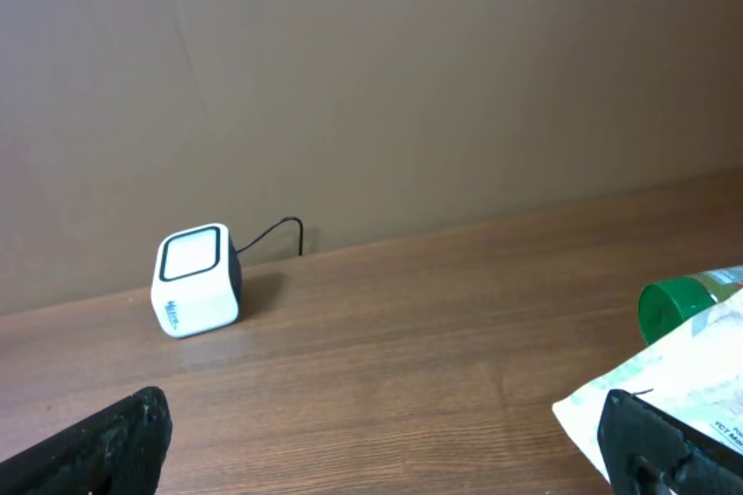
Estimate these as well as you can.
Input: How much reach is still needed along the approach axis to get level with the pouch located at 734,371?
a: 4.5 inches
b: 9.0 inches
Output: a
Input: The pouch located at 734,371 sideways from the fingers: how far?
a: left by 7.3 inches
b: right by 7.3 inches
Output: b
